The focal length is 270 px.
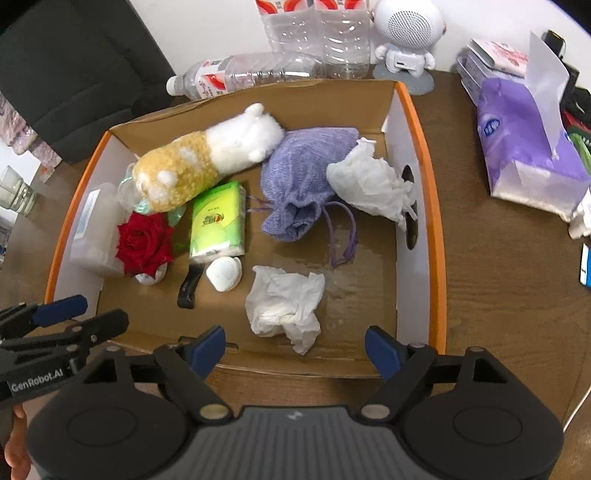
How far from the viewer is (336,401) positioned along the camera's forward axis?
191 mm

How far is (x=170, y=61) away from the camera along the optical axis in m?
0.31

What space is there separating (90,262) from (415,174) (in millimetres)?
300

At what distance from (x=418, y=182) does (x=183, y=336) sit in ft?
0.75

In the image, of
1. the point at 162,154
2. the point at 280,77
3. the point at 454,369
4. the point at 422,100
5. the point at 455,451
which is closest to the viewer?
the point at 455,451

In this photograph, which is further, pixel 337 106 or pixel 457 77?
pixel 457 77

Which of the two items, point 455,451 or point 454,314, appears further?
point 454,314

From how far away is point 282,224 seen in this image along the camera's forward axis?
0.665 feet

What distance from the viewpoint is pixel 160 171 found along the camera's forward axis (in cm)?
18.3

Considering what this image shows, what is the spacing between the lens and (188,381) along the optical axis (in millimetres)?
67

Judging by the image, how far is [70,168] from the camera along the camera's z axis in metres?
0.37

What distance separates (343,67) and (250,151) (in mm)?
190

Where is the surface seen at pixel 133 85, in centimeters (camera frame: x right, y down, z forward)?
(-22.1, -24.5, 26.1)

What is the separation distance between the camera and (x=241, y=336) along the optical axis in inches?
8.55

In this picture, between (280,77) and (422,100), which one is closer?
(280,77)

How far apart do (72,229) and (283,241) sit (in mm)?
226

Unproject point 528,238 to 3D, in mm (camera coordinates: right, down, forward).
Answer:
(224, -27, 195)

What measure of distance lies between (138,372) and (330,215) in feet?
0.63

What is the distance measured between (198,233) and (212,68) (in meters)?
0.21

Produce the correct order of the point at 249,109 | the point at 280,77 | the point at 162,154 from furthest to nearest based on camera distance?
1. the point at 280,77
2. the point at 249,109
3. the point at 162,154

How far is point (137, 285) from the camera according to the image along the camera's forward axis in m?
0.25

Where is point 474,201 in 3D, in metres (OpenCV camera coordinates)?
(0.168, -0.061, 0.217)

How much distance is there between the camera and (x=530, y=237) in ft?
0.64
